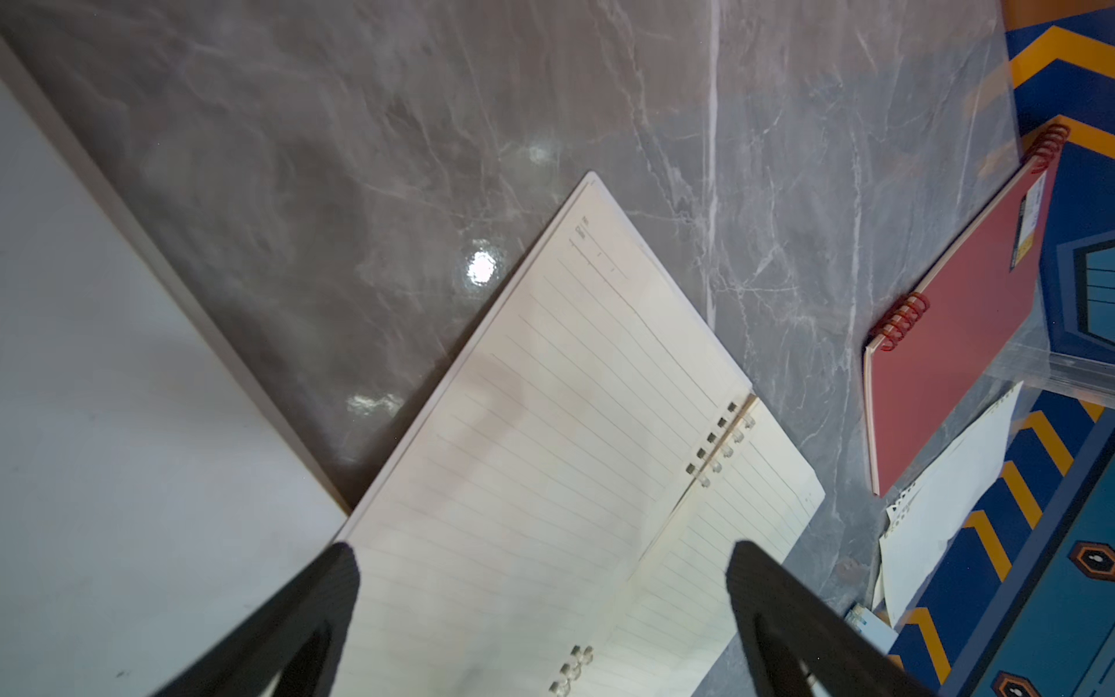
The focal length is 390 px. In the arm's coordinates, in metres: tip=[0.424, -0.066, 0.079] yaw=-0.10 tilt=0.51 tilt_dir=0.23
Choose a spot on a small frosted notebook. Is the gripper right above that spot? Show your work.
Small frosted notebook: pixel (594, 456)
Going straight down, the gripper lands at: (469, 438)
Offset right in the picture ~ 0.058 m
Offset up in the picture ~ -0.024 m
Picture right, in the arm's axes = (cos(yaw), sin(yaw)) = (cos(-0.10), sin(-0.10)) = (0.995, -0.100)
Picture up, in the arm's axes = (-sin(yaw), cos(yaw)) = (0.100, 0.995)
Move = offset right * picture right + offset up * picture up = 0.058 * (0.995, -0.100) + (-0.024) * (0.100, 0.995) = (0.055, -0.030) m
Target = tip + move = (0.424, -0.066) + (0.055, -0.030) = (0.479, -0.096) m
Distance to move = sqrt(0.055**2 + (-0.030)**2) = 0.063 m
Lined up (within 0.02 m)? 0.063 >= 0.02, so no
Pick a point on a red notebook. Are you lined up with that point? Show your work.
Red notebook: pixel (942, 332)
Going straight down, the gripper lands at: (469, 438)
Offset right in the picture ~ 0.396 m
Offset up in the picture ~ -0.013 m (measured parallel to the ground, though from here the point appears above the landing spot)
Picture right, in the arm's axes = (cos(yaw), sin(yaw)) = (cos(-0.10), sin(-0.10)) = (0.995, -0.100)
Picture up, in the arm's axes = (-sin(yaw), cos(yaw)) = (0.100, 0.995)
Move = offset right * picture right + offset up * picture up = 0.396 * (0.995, -0.100) + (-0.013) * (0.100, 0.995) = (0.393, -0.053) m
Target = tip + move = (0.424, -0.066) + (0.393, -0.053) = (0.817, -0.119) m
Distance to move = sqrt(0.393**2 + (-0.053)**2) = 0.397 m
Lined up (within 0.02 m)? 0.397 >= 0.02, so no
